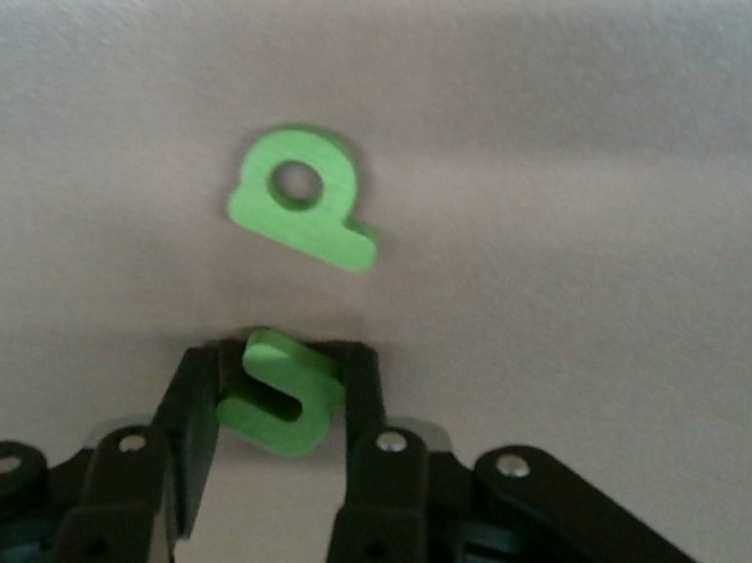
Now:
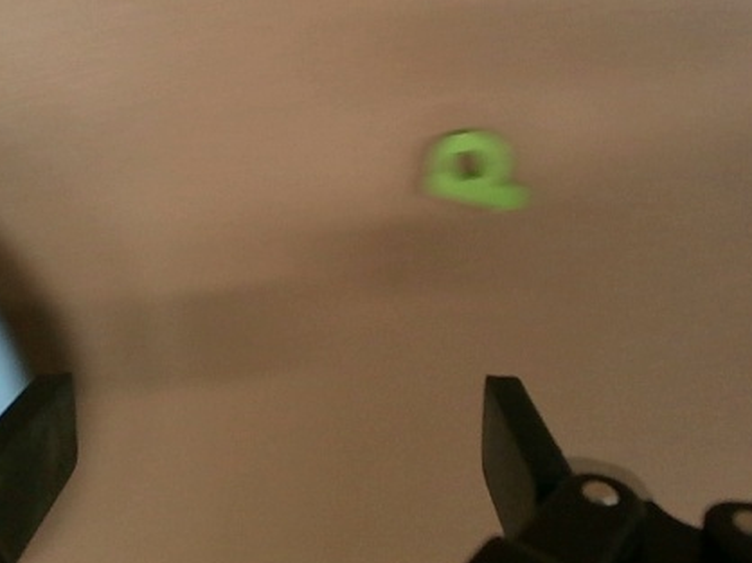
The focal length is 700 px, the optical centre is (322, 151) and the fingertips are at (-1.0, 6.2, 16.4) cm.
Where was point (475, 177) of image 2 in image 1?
[304, 207]
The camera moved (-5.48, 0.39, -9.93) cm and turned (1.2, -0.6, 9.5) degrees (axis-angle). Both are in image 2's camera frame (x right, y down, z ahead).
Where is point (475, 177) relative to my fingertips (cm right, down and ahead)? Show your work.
Same point in image 1: (304, 207)
Lens distortion: small
Without the rotation = (304, 207) rotated by (-1.2, 0.6, -9.5) degrees = (322, 223)
Shift in x = 322 - 475 = -153 px
Pixels from centre = 322 - 322 = 0 px
Depth = (focal length · move right - pixels from centre · move ahead) / shift = (700 · (-5.48) - 0 · (-9.93)) / (-153) = (-3836 - 0) / (-153) = -3836 / (-153) = 25.1 cm
Right of the camera = (x - centre x) · depth / focal length = (475 - 322) · 25.1 / 700 = 5.5 cm
Down from the camera = (y - centre y) · depth / focal length = (177 - 151) · 25.1 / 700 = 0.9 cm
From the fingertips = (right, down, depth) - fingertips = (5.5, 0.9, 25.1) - (-1.0, 6.2, 16.4) = (6.5, -5.3, 8.7) cm
Between the fingers? no
